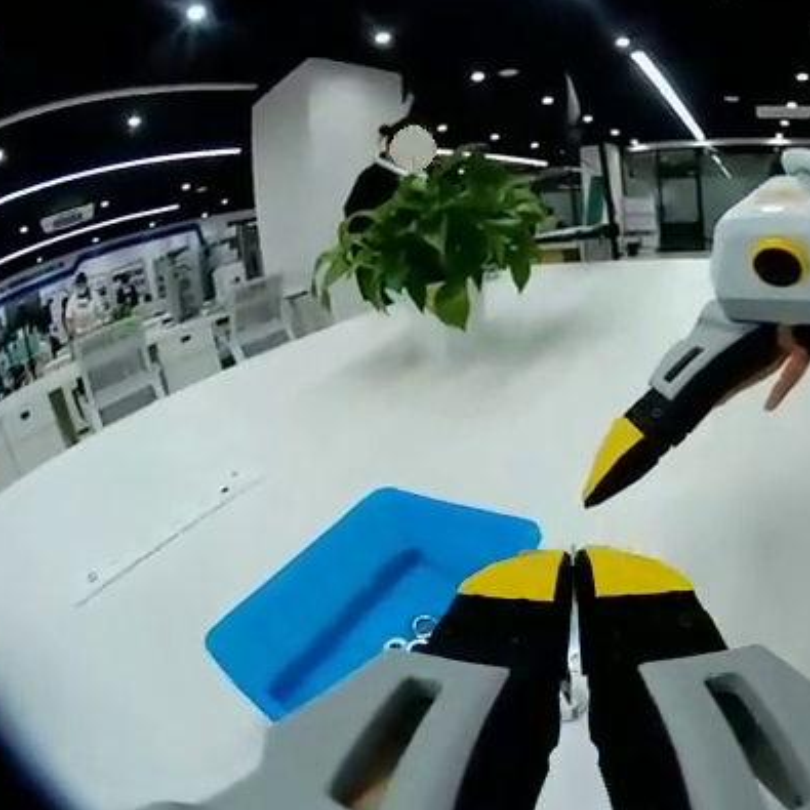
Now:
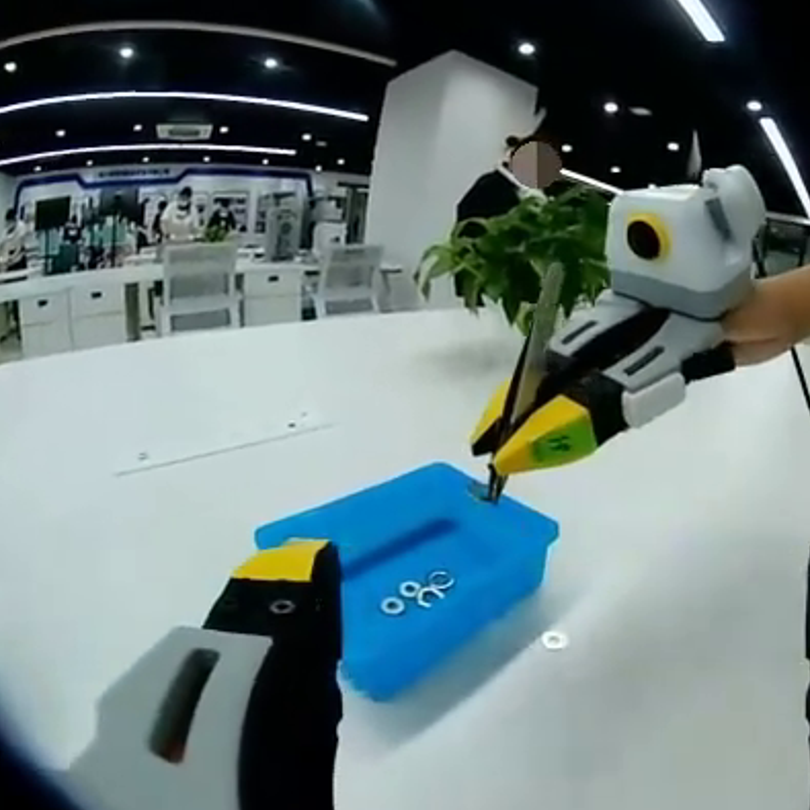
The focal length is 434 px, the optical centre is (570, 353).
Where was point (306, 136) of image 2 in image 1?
[185, 186]
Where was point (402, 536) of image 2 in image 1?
[368, 585]
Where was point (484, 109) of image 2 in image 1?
[352, 108]
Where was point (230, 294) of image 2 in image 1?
[148, 368]
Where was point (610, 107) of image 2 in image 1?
[477, 76]
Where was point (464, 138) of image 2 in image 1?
[337, 142]
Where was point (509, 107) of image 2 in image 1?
[376, 100]
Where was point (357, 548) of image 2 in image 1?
[324, 616]
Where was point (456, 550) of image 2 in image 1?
[432, 583]
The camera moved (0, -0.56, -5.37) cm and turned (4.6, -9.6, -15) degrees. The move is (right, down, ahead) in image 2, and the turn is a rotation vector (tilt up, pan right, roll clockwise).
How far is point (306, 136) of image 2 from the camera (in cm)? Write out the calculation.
Match in image 1: (185, 186)
Lens distortion: too large to triangulate
Depth ≈ 436.7 cm
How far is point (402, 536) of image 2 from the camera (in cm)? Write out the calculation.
Match in image 1: (368, 585)
Lens distortion: too large to triangulate
Depth ≈ 29.2 cm
